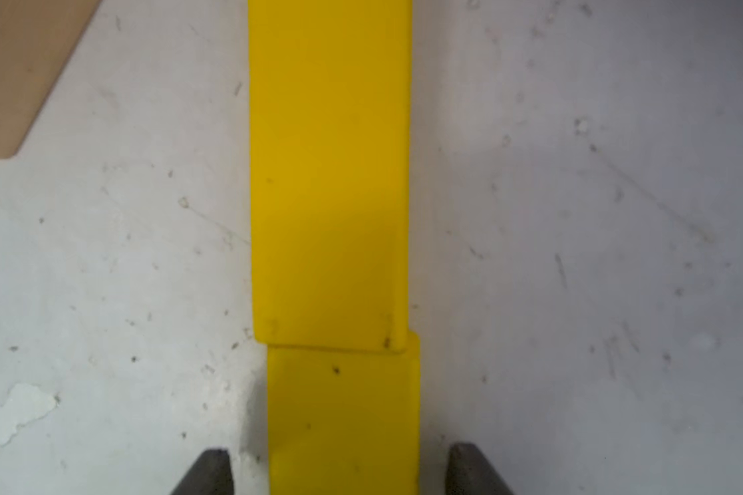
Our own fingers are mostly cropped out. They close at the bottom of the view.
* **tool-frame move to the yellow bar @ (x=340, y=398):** Right by 0.0 centimetres, up by 1.8 centimetres, forward by 0.3 centimetres
